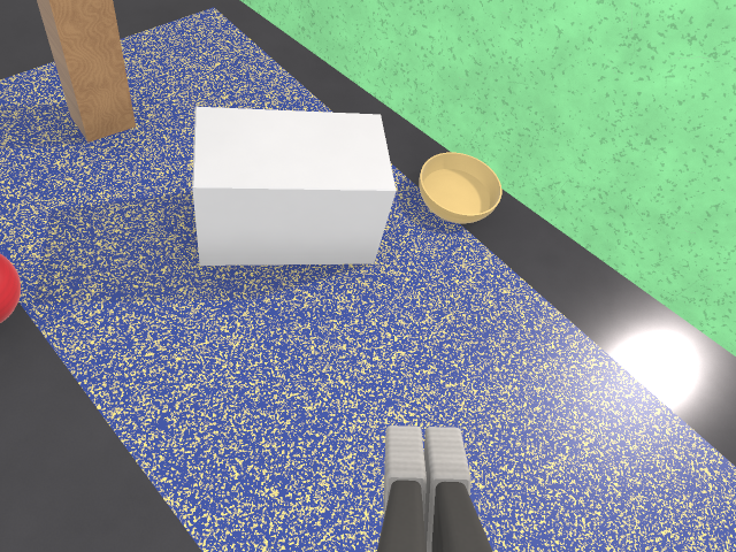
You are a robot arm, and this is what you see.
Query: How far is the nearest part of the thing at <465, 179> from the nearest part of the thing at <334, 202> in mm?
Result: About 42mm.
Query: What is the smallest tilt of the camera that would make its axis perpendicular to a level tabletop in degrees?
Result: About 36°.
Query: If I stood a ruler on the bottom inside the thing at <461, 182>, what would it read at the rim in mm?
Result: About 14mm.
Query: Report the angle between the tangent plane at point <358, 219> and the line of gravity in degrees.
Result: About 0°.
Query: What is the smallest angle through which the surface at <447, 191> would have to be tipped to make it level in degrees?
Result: About 0°.
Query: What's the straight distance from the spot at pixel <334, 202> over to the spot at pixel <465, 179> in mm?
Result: About 158mm.
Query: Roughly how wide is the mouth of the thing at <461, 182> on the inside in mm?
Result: About 62mm.
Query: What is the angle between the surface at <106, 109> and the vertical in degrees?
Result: About 0°.
